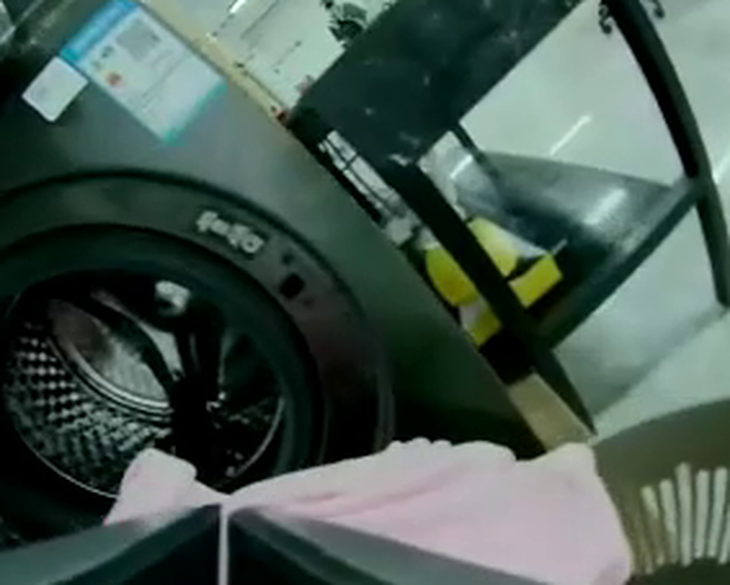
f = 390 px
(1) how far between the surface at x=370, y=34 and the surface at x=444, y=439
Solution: Approx. 43.6 centimetres
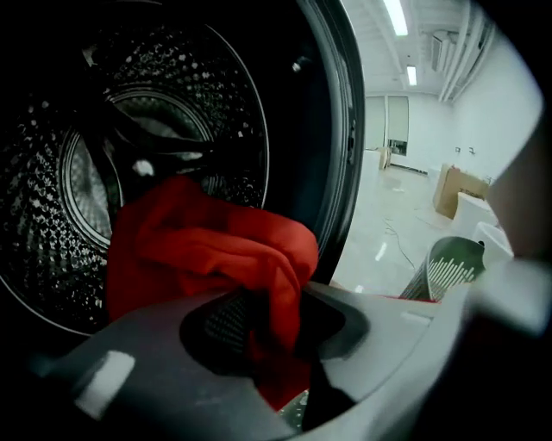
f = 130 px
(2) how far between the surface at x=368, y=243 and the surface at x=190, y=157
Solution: Approx. 132.7 centimetres
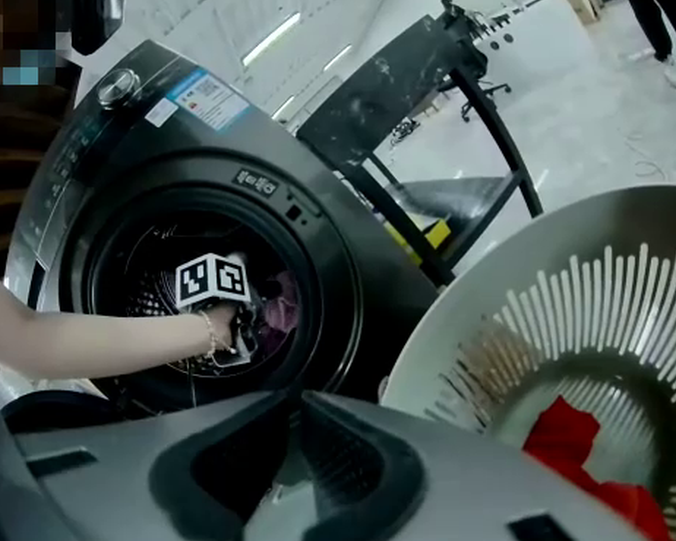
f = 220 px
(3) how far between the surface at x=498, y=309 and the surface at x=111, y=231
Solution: Approx. 50.0 centimetres
